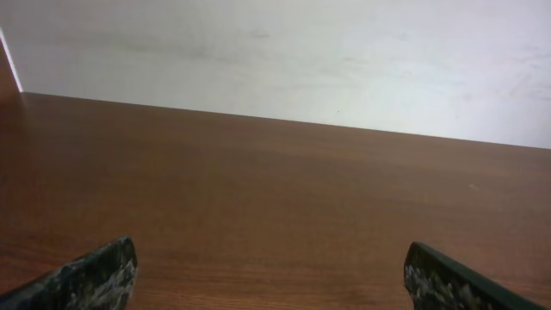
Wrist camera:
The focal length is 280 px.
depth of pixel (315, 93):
23.6 inches
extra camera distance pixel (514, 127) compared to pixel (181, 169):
7.8 inches
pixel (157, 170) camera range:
16.3 inches
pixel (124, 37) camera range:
21.8 inches
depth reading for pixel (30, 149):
16.9 inches
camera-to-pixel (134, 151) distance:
17.9 inches
